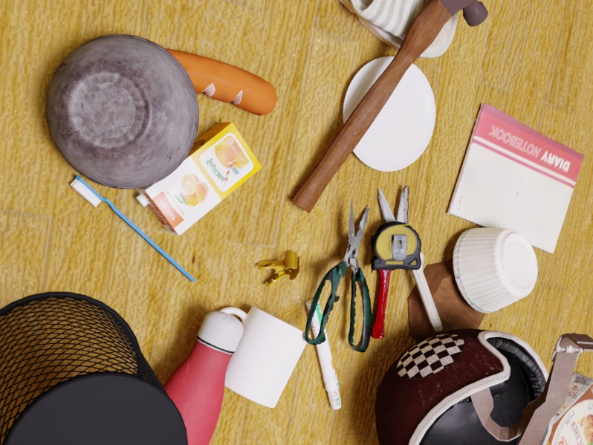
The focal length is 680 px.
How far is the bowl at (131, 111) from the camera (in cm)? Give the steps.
Edge pixels: (122, 34), (122, 188)
Actual size ≈ 14.1 cm
Size in pixels = 188 − 34 = 154 px
Depth = focal length × actual size / size in pixels = 680 × 14.1 / 154 = 62.3 cm
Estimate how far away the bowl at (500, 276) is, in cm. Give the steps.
Edge pixels: (489, 227), (489, 313)
Actual size ≈ 11.1 cm
Size in pixels = 313 − 227 = 86 px
Depth = focal length × actual size / size in pixels = 680 × 11.1 / 86 = 87.8 cm
